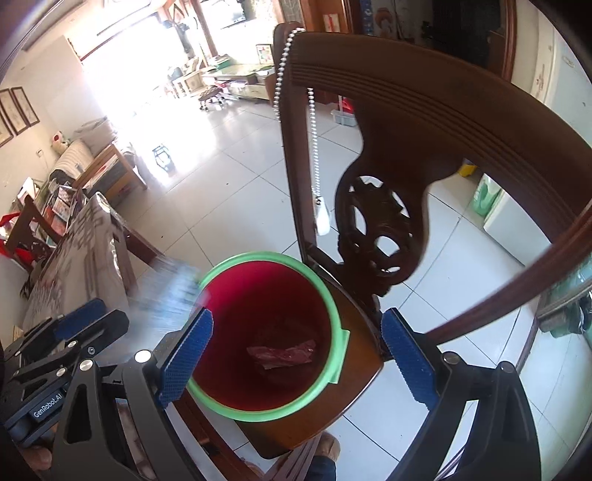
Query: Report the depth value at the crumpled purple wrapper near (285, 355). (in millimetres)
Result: 453 millimetres
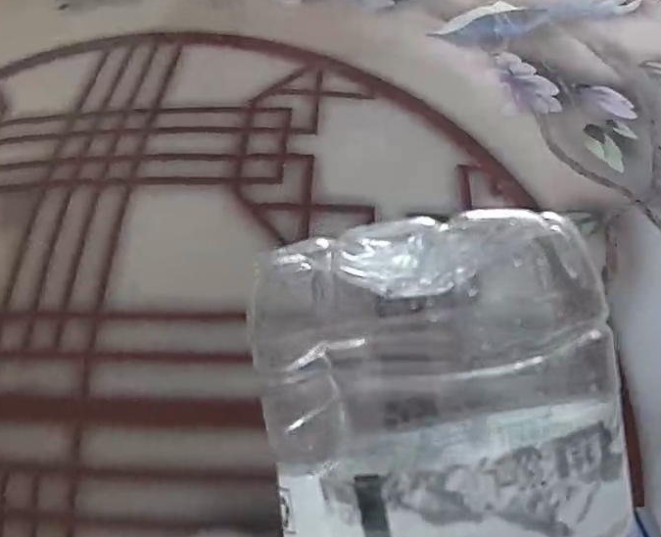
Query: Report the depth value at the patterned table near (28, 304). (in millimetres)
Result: 215 millimetres
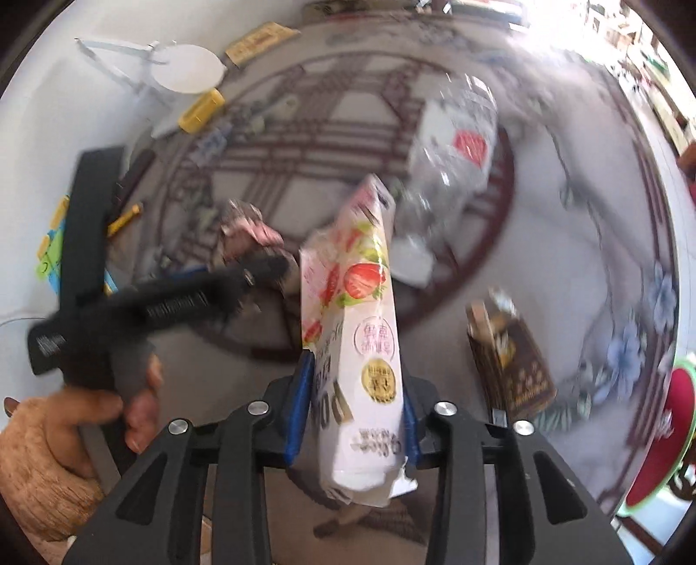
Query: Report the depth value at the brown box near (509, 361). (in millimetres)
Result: 142 millimetres
